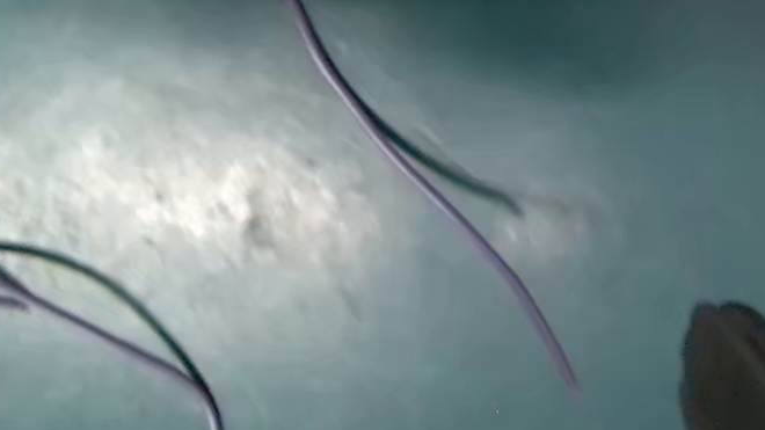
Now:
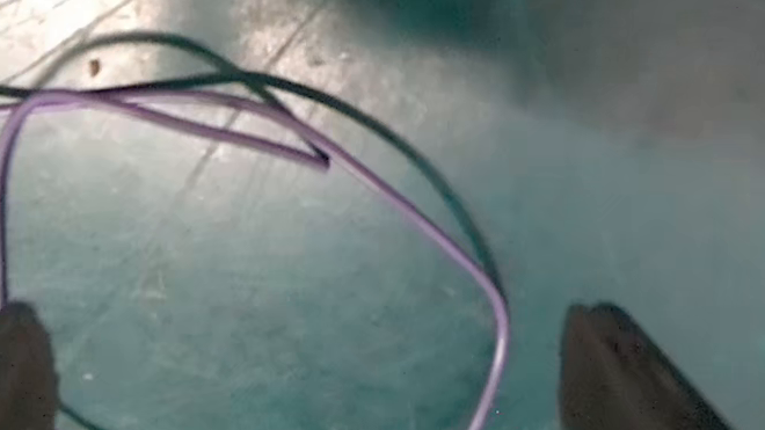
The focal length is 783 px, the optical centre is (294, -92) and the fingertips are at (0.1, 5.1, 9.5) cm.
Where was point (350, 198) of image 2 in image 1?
[54, 327]
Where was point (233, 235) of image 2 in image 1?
out of view
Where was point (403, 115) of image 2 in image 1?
[73, 245]
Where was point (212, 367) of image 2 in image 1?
out of view
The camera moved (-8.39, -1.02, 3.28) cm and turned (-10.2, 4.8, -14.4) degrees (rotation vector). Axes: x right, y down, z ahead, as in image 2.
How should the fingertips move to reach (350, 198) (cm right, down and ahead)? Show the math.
Same point in image 1: (54, 327)
Lens distortion: small
With the camera's turn undone = (54, 327) rotated by (10.2, -4.8, 14.4) degrees = (-78, 98)
Parallax in x = -78 − 350 = -428 px
Pixels from centre = -78 − 294 = -372 px
Depth = (focal length × move right − pixels from centre × move ahead) ÷ parallax = (783 × (-8.39) − (-372) × 3.28) ÷ (-428) = (-6569.37 − (-1220.16)) ÷ (-428) = -5349.21 ÷ (-428) = 12.5 cm
Right of the camera ≈ 0.9 cm
Down from the camera ≈ 4.3 cm
From the fingertips = (right, down, depth) − fingertips = (0.9, 4.3, 12.5) − (0.1, 5.1, 9.5) = (0.8, -0.8, 3.0) cm
Is that point where the fingertips would close? no
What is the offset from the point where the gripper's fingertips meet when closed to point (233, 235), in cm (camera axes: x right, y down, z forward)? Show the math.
Same point in image 1: out of view, so can't triangulate
Depth by eye ≈ 13.1 cm
Right of the camera ≈ -1.0 cm
Down from the camera ≈ 5.1 cm
From the fingertips = (right, down, depth) − fingertips = (-1.0, 5.1, 13.1) − (0.1, 5.1, 9.5) = (-1.1, 0.0, 3.6) cm
Is that point where the fingertips would close? no
